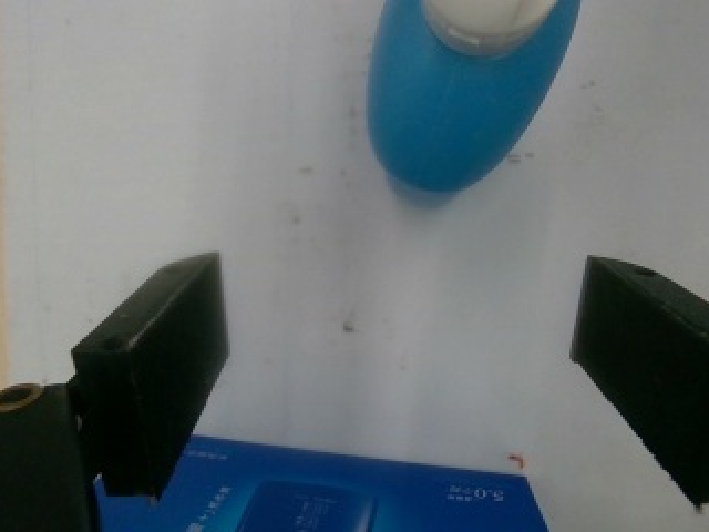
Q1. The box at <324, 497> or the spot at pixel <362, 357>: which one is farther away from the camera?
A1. the spot at pixel <362, 357>

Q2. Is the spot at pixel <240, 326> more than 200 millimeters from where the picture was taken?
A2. yes

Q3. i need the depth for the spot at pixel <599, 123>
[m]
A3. 0.278 meters

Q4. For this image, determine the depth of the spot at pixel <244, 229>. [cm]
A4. 31.0 centimeters

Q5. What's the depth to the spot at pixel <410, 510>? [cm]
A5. 25.6 centimeters

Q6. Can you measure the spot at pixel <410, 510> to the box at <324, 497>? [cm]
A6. 4.7 centimeters

